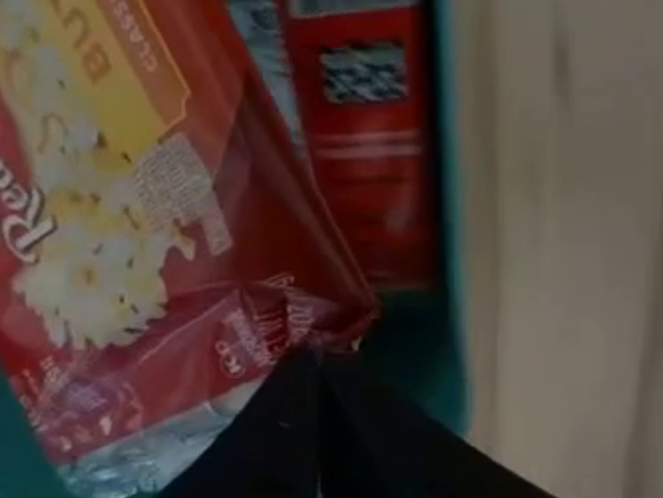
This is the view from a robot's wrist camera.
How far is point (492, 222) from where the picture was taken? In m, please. 0.260
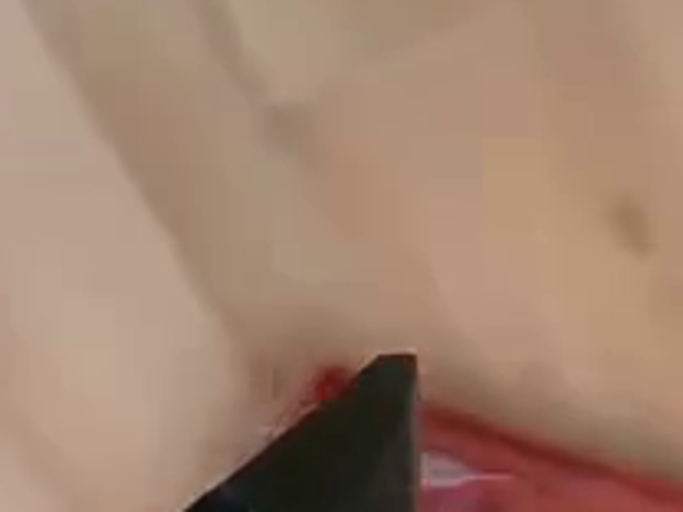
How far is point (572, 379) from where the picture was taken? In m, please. 0.183
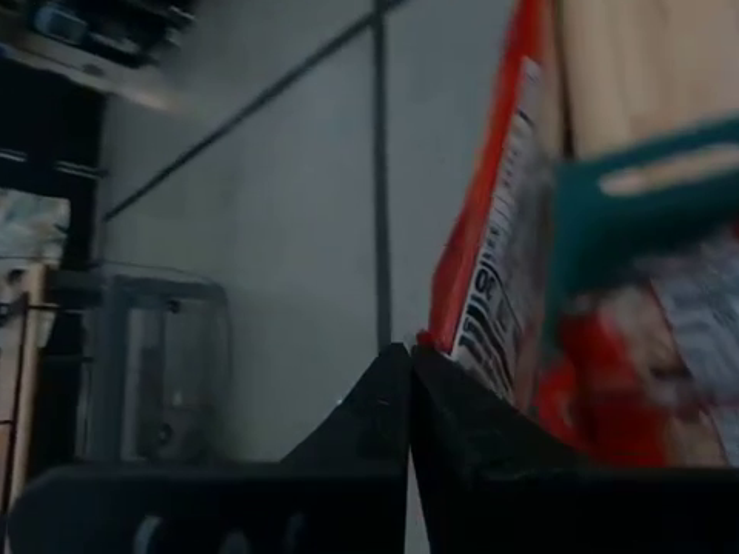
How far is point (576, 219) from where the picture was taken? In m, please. 0.261
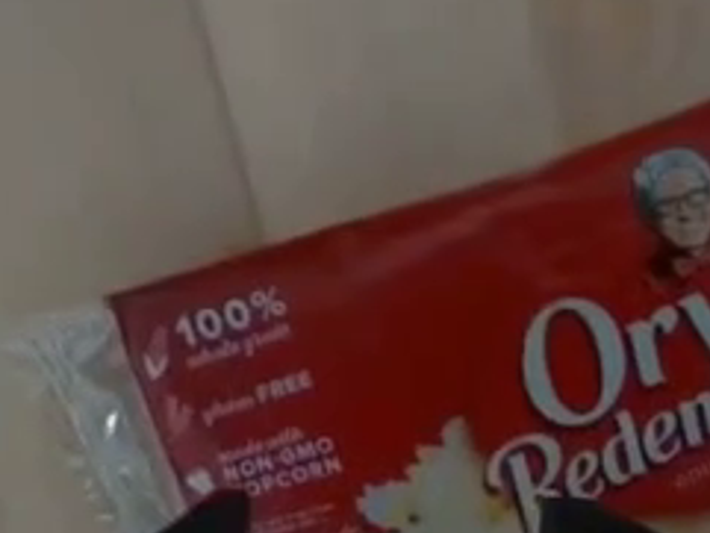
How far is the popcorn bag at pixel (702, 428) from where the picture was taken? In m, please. 0.142
